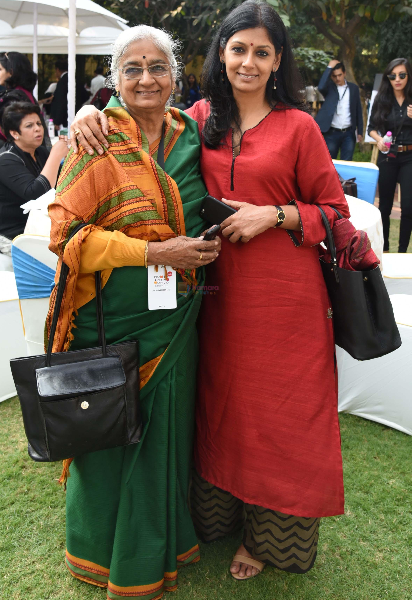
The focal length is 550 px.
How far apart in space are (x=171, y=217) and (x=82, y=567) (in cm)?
137

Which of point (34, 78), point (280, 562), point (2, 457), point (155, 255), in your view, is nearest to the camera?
point (155, 255)

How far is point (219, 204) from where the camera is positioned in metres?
1.80

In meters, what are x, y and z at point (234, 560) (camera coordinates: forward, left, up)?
(2.22, -0.11, -1.03)

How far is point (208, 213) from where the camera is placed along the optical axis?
6.07 ft

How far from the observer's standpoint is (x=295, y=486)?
1.96 meters

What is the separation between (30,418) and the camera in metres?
1.74

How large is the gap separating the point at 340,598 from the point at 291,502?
1.57 feet

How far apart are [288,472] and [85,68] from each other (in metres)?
18.9

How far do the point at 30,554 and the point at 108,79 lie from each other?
6.17ft

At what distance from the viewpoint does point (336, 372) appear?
2.07 m

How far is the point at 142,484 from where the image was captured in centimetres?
198

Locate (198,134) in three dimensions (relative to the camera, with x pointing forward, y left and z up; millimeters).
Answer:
(1957, 28, 588)

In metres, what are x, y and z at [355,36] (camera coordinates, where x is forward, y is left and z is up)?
(14.29, -3.90, 6.86)

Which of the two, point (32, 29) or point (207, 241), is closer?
point (207, 241)

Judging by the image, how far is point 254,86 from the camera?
6.05 feet

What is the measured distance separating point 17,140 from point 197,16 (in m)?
8.49

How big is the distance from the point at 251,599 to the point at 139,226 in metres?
1.44

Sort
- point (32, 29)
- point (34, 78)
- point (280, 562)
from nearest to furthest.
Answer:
point (280, 562) → point (34, 78) → point (32, 29)

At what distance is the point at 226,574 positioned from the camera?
7.19 feet

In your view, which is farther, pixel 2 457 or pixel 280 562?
pixel 2 457

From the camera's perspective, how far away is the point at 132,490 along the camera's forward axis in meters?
1.97
